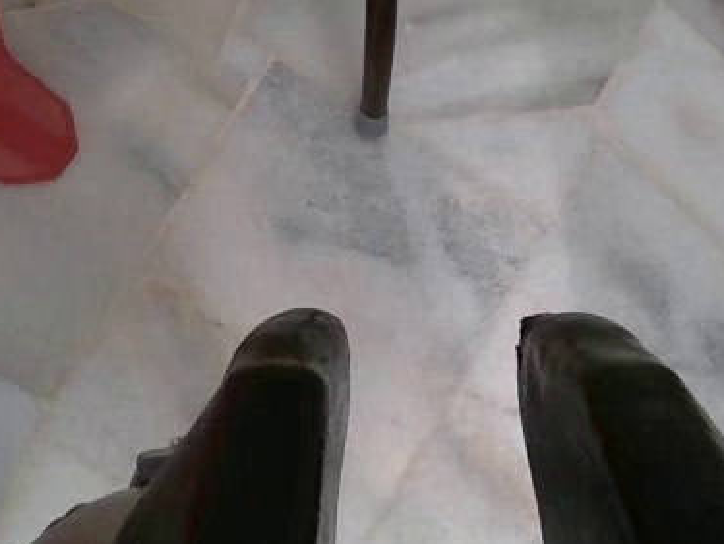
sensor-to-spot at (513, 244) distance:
651 mm
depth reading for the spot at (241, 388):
74 mm
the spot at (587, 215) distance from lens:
655 mm
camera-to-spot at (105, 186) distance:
645 mm
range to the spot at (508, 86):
660 mm
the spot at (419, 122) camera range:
655 mm
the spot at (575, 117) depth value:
660 mm
